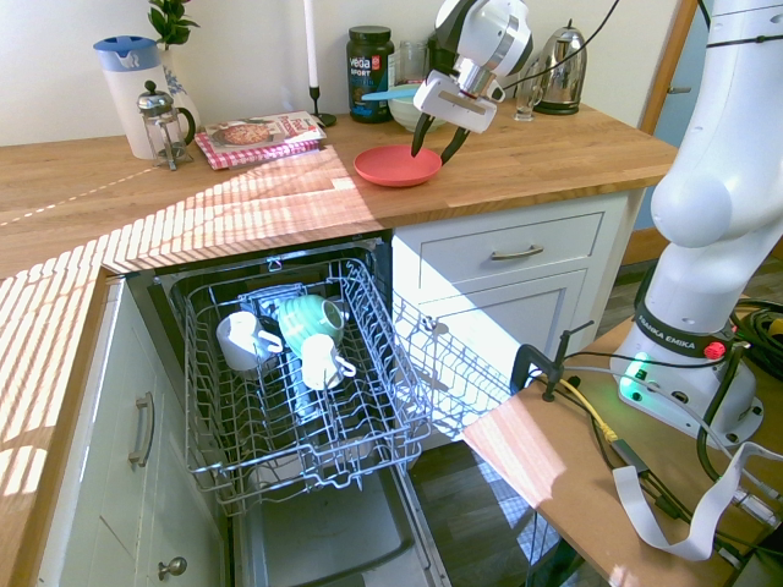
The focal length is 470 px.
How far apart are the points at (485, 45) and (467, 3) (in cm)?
8.0
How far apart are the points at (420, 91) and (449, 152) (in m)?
0.169
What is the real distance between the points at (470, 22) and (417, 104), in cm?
19.1
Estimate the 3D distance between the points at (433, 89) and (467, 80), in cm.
7.2
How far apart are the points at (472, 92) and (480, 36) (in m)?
0.158
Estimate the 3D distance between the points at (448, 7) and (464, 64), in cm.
14.4
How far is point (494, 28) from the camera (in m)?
0.818
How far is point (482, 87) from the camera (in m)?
0.960
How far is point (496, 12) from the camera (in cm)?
81.8
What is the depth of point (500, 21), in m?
0.819
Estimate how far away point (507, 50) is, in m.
0.835
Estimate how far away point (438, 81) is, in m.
0.936
